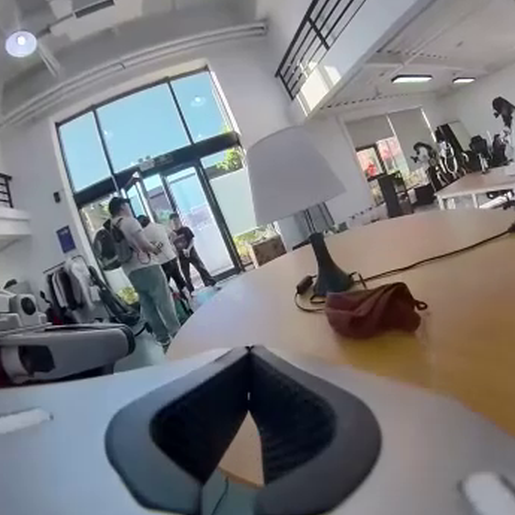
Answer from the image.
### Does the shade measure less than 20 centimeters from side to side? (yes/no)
Yes.

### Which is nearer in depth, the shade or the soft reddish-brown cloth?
soft reddish-brown cloth

